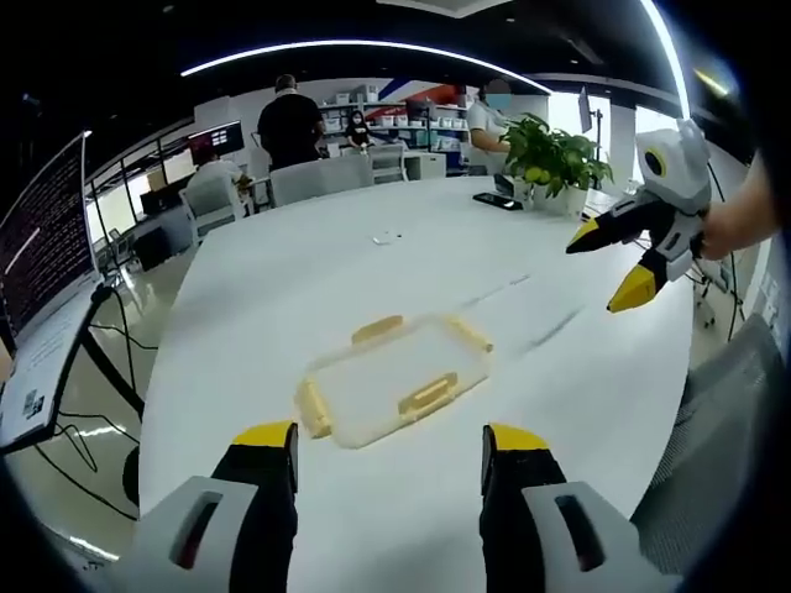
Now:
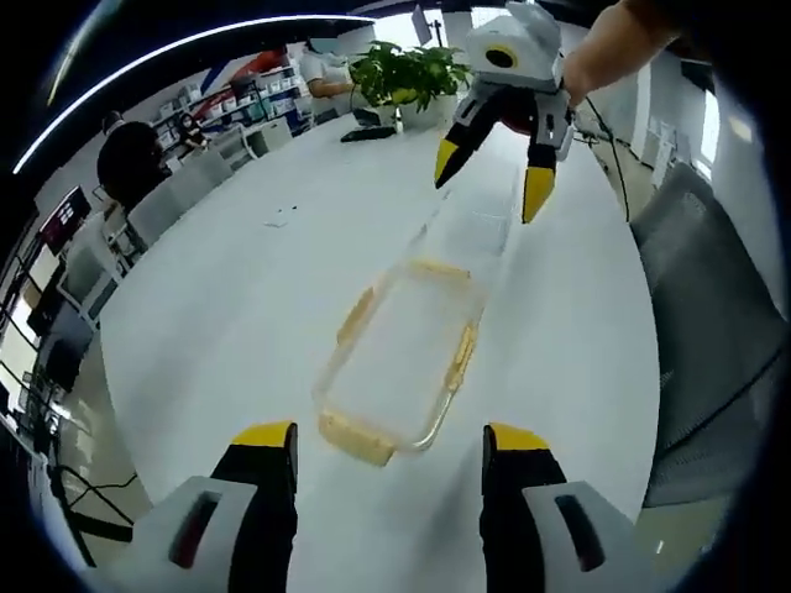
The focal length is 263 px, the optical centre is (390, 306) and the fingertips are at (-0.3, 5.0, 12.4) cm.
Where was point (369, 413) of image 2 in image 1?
[335, 398]
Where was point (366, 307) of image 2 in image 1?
[389, 328]
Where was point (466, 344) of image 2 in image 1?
[435, 389]
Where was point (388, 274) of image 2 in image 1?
[425, 316]
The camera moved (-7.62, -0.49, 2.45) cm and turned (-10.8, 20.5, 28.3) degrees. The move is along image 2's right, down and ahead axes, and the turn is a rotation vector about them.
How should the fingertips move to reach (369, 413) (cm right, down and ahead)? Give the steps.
Same point in image 1: (335, 398)
Lens distortion: small
Without the rotation = (335, 398) rotated by (10.8, -20.5, -28.3) degrees = (279, 393)
Disparity in x = 279 - 369 = -90 px
Pixels from centre = 279 - 390 = -111 px
Depth = (focal length × move right - pixels from centre × move ahead) / disparity = (263 × (-7.62) - (-111) × 2.45) / (-90) = (-2004.06 - (-271.95)) / (-90) = -1732.11 / (-90) = 19.2 cm
Right of the camera ≈ -1.7 cm
Down from the camera ≈ 8.3 cm
Offset = (right, down, depth) - fingertips = (-1.7, 8.3, 19.2) - (-0.3, 5.0, 12.4) = (-1.4, 3.3, 6.8) cm
Between the fingers? no
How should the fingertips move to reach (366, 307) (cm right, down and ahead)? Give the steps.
Same point in image 1: (389, 328)
Lens distortion: small
Without the rotation = (389, 328) rotated by (10.8, -20.5, -28.3) degrees = (293, 301)
Disparity in x = 293 - 366 = -73 px
Pixels from centre = 293 - 390 = -97 px
Depth = (focal length × move right - pixels from centre × move ahead) / disparity = (263 × (-7.62) - (-97) × 2.45) / (-73) = (-2004.06 - (-237.65)) / (-73) = -1766.41 / (-73) = 24.2 cm
Right of the camera = (x - centre x) × depth / focal length = (366 - 390) × 24.2 / 263 = -2.2 cm
Down from the camera = (y - centre y) × depth / focal length = (307 - 306) × 24.2 / 263 = 0.1 cm
Offset = (right, down, depth) - fingertips = (-2.2, 0.1, 24.2) - (-0.3, 5.0, 12.4) = (-1.9, -4.9, 11.8) cm
Between the fingers? no
